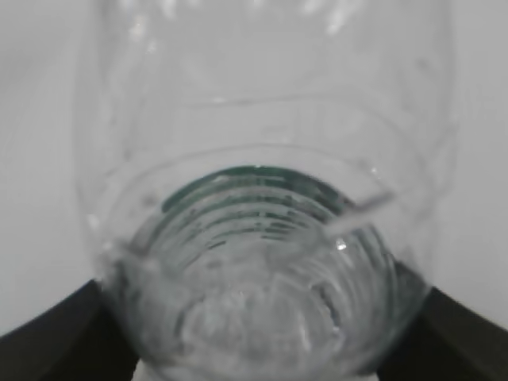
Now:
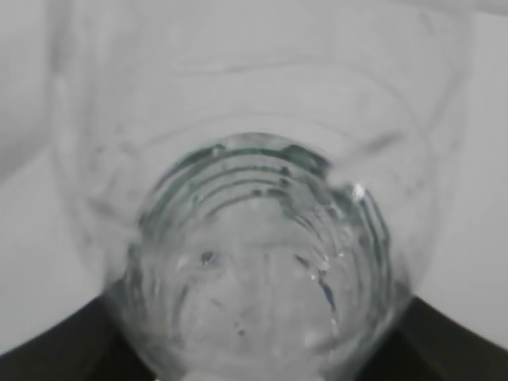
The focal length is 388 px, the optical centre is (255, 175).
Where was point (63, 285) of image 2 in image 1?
out of view
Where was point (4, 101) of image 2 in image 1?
out of view
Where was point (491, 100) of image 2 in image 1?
[376, 31]
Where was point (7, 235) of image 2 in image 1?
out of view
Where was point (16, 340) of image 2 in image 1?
out of view
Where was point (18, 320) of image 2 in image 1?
out of view
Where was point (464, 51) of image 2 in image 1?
out of view
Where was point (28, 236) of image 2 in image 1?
out of view
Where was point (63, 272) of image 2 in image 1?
out of view
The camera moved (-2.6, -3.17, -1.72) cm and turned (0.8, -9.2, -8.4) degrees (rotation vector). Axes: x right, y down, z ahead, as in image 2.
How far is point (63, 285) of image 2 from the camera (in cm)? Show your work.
Match in image 1: out of view, so can't triangulate
Depth by eye ≈ 21.3 cm
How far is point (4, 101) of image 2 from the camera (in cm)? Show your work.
Match in image 1: out of view, so can't triangulate
Depth by eye ≈ 31.8 cm
